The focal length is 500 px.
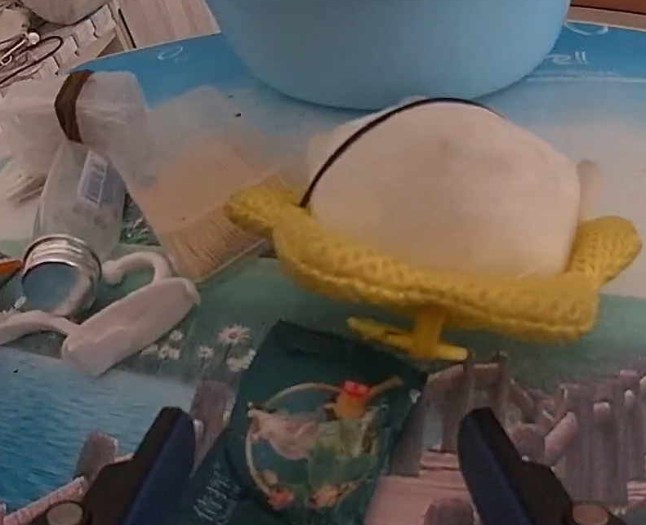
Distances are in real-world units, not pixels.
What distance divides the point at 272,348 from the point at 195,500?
5.2 cm

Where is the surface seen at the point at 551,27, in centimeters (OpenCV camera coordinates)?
(11.2, -11.7, 21.0)

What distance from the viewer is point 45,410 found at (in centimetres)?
16.2

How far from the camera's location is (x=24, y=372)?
0.175 m

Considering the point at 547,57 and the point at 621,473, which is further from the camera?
the point at 547,57

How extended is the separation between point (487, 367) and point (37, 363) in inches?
6.67

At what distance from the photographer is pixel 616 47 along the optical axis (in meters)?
0.263

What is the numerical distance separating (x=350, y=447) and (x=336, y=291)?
0.160ft

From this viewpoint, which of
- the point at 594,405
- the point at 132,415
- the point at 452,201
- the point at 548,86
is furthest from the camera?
the point at 548,86

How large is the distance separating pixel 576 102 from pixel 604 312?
132mm

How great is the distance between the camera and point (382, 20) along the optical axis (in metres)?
0.179

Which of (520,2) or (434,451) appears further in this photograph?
(520,2)

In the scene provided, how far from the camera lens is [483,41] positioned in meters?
0.192

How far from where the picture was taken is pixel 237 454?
0.434ft

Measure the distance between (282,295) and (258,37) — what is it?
121 millimetres

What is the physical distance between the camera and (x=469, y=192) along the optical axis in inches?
4.25

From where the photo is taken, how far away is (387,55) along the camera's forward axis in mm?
198

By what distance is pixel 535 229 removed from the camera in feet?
0.361

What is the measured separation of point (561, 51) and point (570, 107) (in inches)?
2.60

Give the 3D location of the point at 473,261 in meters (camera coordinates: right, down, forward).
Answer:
(0.033, 0.000, 0.106)

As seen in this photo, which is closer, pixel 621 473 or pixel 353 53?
pixel 621 473

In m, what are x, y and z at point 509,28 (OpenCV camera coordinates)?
(0.080, -0.102, 0.191)

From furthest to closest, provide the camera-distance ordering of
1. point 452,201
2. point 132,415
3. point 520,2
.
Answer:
point 520,2 → point 132,415 → point 452,201
